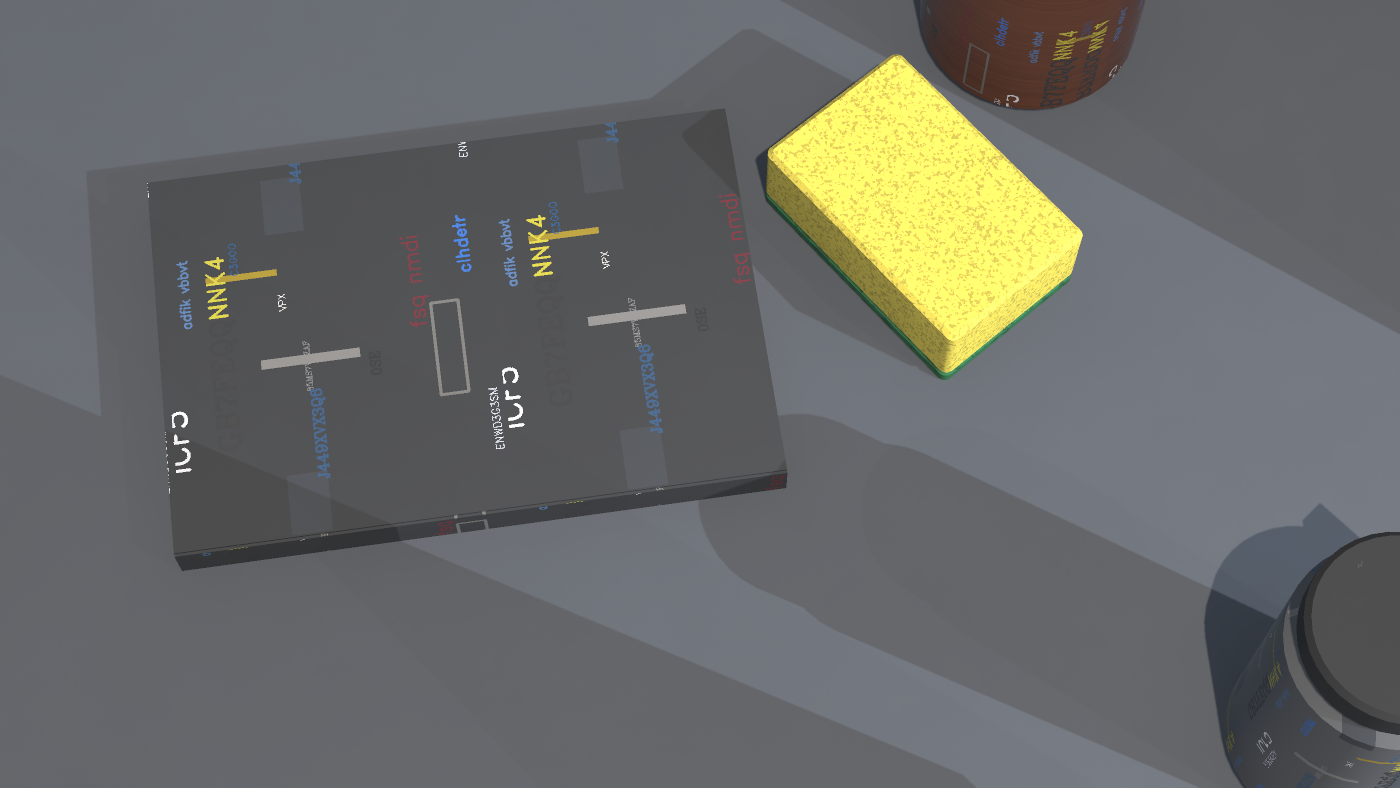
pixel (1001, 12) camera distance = 967 mm.
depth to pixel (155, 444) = 975 mm.
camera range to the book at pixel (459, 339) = 974 mm.
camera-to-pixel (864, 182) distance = 975 mm.
